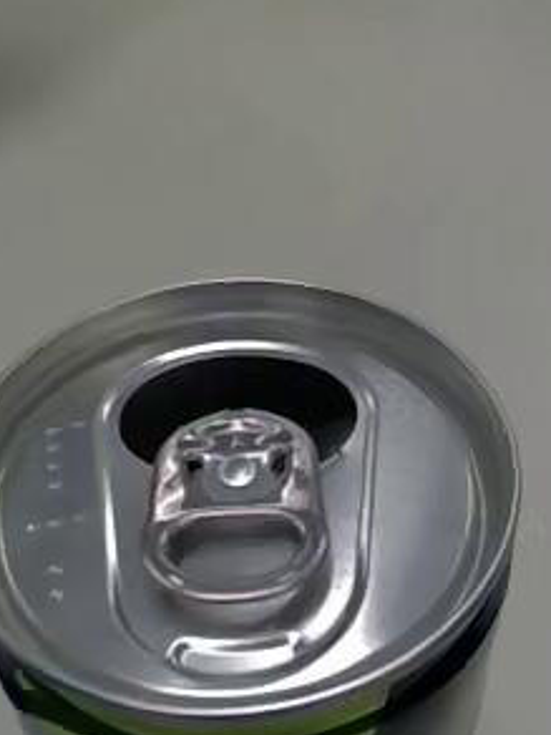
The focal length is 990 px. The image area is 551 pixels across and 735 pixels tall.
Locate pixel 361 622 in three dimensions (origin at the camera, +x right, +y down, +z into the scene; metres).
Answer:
(0.007, 0.022, 0.083)

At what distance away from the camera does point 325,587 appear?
0.09 metres

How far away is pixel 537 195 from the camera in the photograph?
12.29 inches

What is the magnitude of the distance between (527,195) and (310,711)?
10.21 inches

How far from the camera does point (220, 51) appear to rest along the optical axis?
0.39 meters

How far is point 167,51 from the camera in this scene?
390mm

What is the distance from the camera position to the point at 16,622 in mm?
86

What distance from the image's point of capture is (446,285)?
280 millimetres

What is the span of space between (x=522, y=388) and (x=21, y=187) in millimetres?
172

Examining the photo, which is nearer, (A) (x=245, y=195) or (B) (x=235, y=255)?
(B) (x=235, y=255)

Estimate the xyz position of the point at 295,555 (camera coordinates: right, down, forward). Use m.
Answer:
(0.002, 0.016, 0.086)

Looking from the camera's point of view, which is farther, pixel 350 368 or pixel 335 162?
pixel 335 162

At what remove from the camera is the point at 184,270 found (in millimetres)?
287

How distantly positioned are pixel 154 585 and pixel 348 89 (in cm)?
30.6

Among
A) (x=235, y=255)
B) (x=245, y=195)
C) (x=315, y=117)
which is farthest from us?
(x=315, y=117)

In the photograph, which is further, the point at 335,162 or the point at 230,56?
the point at 230,56

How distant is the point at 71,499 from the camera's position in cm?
9.5

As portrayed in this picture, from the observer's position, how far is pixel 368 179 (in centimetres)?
32.0

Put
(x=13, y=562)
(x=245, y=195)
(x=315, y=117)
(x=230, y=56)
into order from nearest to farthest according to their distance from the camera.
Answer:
1. (x=13, y=562)
2. (x=245, y=195)
3. (x=315, y=117)
4. (x=230, y=56)

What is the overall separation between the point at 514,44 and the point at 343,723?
357 millimetres

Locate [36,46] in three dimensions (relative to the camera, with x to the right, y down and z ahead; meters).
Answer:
(-0.093, -0.125, 0.395)
